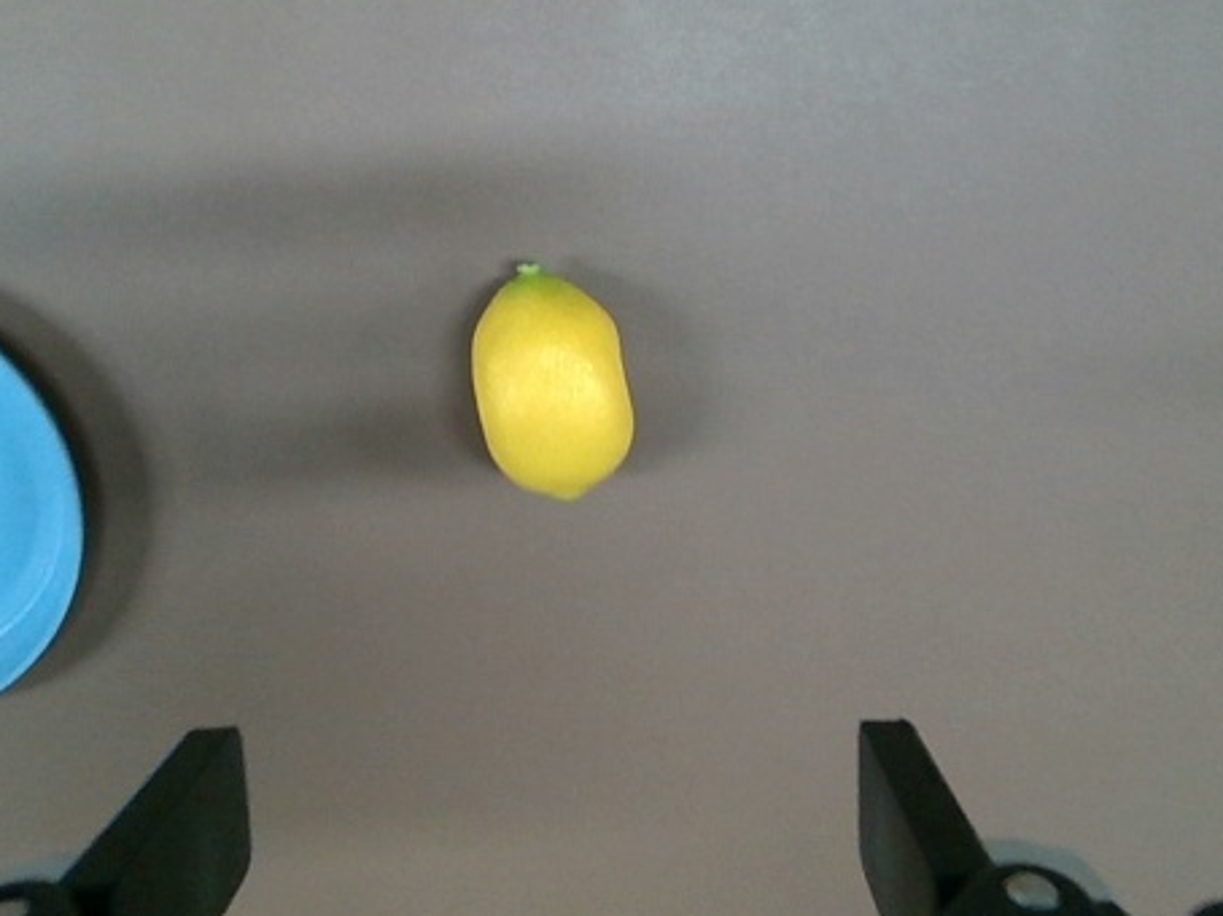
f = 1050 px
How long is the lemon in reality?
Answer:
The longest measurement of the lemon is around 0.094 m.
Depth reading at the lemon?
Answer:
The distance from the camera to the lemon is 0.381 m.
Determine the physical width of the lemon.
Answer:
The real-world width of the lemon is close to 0.059 m.
